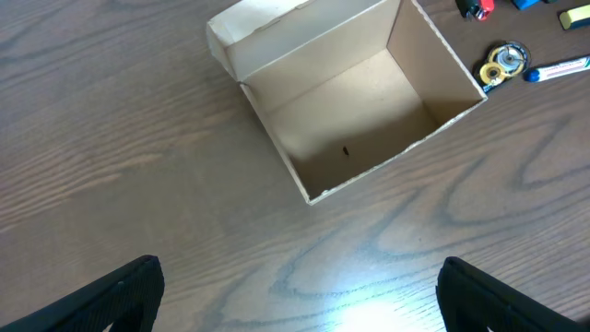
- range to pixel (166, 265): 15 in
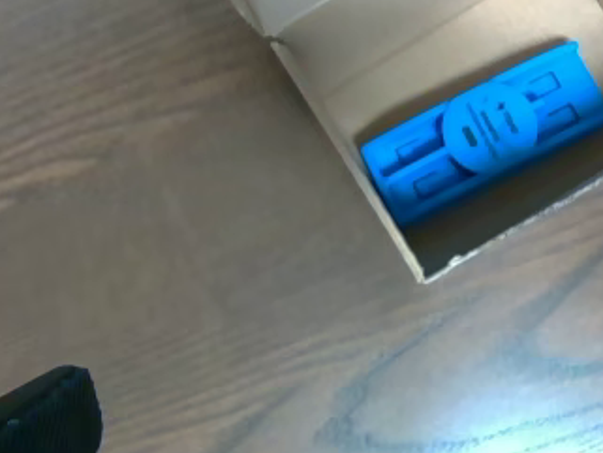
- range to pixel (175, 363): 15 in
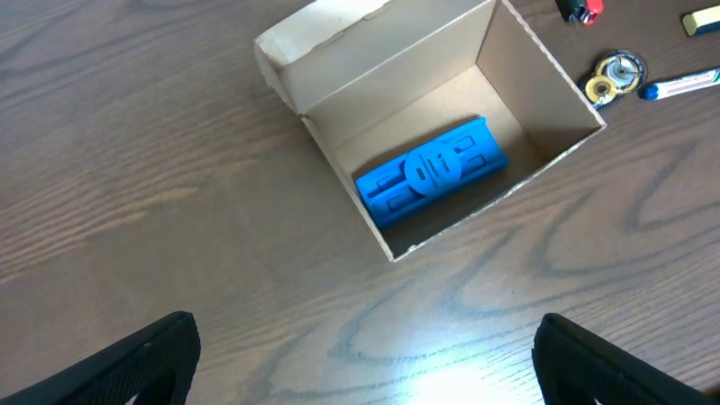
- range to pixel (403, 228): 14 in
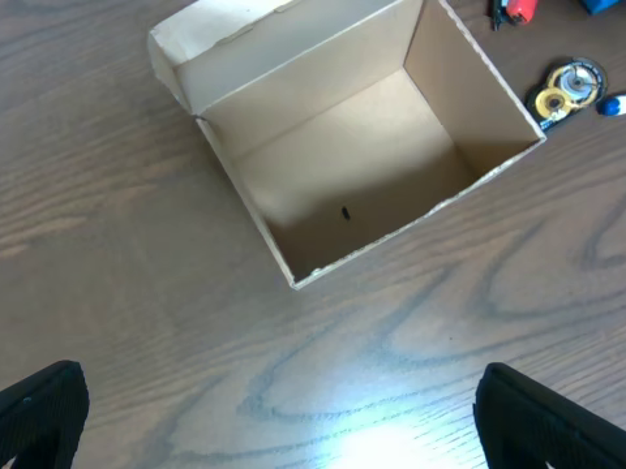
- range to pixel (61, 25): 16 in
